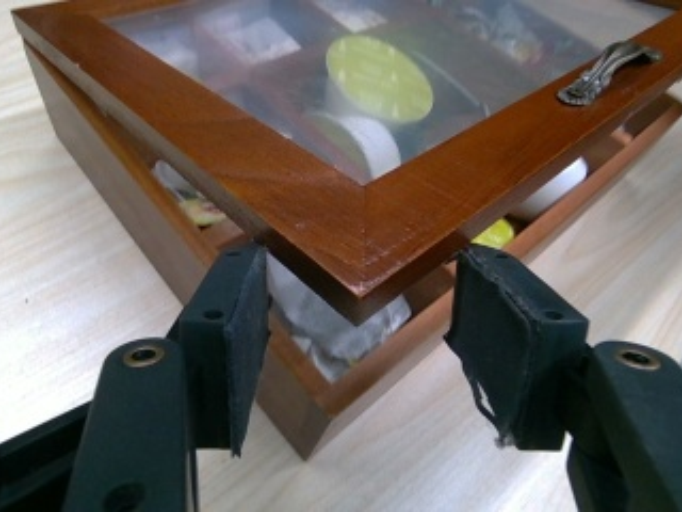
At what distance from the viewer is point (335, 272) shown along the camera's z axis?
8.6 cm

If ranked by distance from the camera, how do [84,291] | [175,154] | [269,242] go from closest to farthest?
[269,242]
[175,154]
[84,291]

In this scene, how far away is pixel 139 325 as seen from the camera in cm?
17.4

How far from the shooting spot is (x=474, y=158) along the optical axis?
0.116m

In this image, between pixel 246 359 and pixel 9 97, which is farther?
pixel 9 97

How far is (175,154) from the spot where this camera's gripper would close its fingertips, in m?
0.060

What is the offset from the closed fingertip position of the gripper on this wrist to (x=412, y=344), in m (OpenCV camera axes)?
(0.015, 0.018, 0.020)

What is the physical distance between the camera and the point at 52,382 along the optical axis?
156mm

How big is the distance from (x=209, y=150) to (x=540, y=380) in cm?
9.0

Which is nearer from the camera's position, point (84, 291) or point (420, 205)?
point (420, 205)

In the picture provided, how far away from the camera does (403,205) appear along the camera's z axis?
0.099 m

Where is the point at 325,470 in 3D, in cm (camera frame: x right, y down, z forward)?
(-0.6, 7.3, 15.7)

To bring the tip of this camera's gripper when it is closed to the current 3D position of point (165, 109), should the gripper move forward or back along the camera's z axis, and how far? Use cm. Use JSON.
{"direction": "forward", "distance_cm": 2.0}

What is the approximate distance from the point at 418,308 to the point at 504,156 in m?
0.064

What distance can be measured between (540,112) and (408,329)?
76mm

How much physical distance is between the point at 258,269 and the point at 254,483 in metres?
0.093

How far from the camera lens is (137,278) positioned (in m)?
0.185

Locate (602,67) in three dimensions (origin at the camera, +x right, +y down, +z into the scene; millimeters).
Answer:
(87, -63, 158)

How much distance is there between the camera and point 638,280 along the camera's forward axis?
0.239 meters

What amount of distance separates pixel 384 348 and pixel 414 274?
0.148 feet

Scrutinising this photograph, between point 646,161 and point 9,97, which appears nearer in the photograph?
point 9,97

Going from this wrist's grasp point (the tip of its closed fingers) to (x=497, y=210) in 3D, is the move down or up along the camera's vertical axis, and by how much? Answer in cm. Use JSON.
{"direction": "up", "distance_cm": 1.8}

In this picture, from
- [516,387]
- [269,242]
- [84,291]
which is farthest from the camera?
[84,291]

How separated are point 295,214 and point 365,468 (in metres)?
0.106

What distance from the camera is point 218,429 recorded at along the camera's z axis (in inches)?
3.04

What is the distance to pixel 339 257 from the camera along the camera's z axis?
0.088 metres

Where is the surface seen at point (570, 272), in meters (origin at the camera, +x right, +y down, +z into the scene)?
(0.113, 0.008, 0.233)
